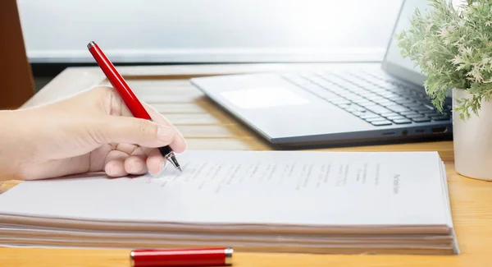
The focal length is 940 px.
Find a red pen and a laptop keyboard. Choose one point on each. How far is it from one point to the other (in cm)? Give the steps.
Red pen: at (126, 95), depth ~ 77.3 cm
Laptop keyboard: at (372, 96), depth ~ 95.8 cm
Gap in the image plane ~ 22.7 cm
Depth gap = 95.8 - 77.3 = 18.5 cm
Straight-line distance = sqrt(gap in the image plane**2 + depth gap**2) = sqrt(22.7**2 + 18.5**2) = 29.3 cm
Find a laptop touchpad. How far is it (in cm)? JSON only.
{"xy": [263, 97], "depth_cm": 99.3}
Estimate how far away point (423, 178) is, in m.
0.699
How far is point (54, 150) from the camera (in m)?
0.741
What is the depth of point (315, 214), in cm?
63.5
